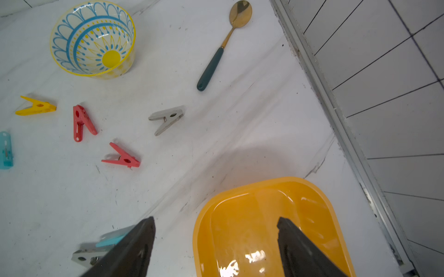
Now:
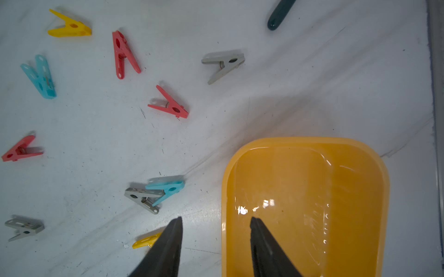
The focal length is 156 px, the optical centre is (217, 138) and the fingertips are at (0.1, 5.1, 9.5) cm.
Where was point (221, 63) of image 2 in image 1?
[164, 118]
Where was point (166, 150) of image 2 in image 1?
[120, 201]
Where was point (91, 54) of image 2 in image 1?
[53, 125]
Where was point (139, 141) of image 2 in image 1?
[93, 196]
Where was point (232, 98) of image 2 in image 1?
[177, 144]
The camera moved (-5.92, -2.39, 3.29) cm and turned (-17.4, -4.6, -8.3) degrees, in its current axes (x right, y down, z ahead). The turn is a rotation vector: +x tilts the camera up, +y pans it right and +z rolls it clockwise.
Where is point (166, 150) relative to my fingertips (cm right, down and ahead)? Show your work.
Same point in image 1: (120, 201)
Lens distortion: small
With the camera's turn undone = (120, 201) rotated by (17.4, 4.6, 8.3) degrees = (137, 137)
Disparity in x = 137 - 166 = -29 px
Pixels from centre = 137 - 217 = -80 px
Depth = (focal length · move right - pixels from centre · move ahead) / disparity = (156 · (-5.92) - (-80) · 3.29) / (-29) = (-923.52 - (-263.2)) / (-29) = -660.32 / (-29) = 22.8 cm
Right of the camera ≈ -7.4 cm
Down from the camera ≈ 1.6 cm
Offset = (right, down, depth) - fingertips = (-7.4, 1.6, 22.8) - (0.1, 5.1, 9.5) = (-7.5, -3.5, 13.3) cm
Would closing now pinch that exact spot? no
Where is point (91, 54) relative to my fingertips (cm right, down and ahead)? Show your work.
Same point in image 1: (53, 125)
Lens distortion: small
With the camera's turn undone = (53, 125) rotated by (17.4, 4.6, 8.3) degrees = (70, 54)
Disparity in x = 70 - 91 = -21 px
Pixels from centre = 70 - 217 = -147 px
Depth = (focal length · move right - pixels from centre · move ahead) / disparity = (156 · (-5.92) - (-147) · 3.29) / (-21) = (-923.52 - (-483.63)) / (-21) = -439.89 / (-21) = 20.9 cm
Right of the camera ≈ -16.8 cm
Down from the camera ≈ -10.6 cm
Offset = (right, down, depth) - fingertips = (-16.8, -10.6, 20.9) - (0.1, 5.1, 9.5) = (-16.9, -15.7, 11.4) cm
Would closing now pinch that exact spot? no
